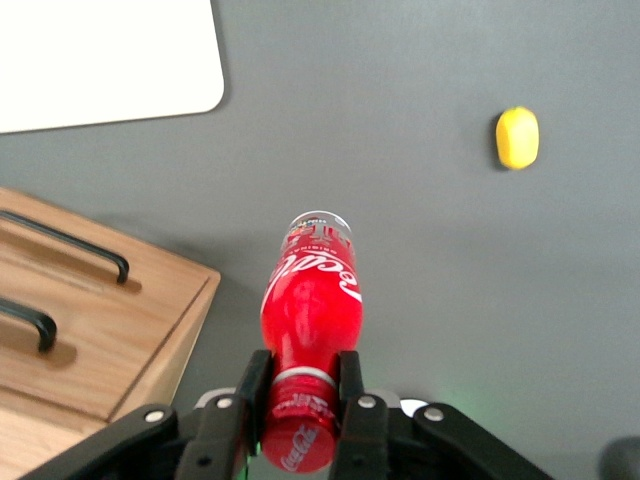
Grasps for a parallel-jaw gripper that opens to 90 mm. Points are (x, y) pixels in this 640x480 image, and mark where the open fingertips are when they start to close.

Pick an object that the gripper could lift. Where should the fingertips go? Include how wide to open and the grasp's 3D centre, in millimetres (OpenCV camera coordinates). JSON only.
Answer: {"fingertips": [[487, 161], [535, 111]], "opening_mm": 88, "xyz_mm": [258, -144, 531]}

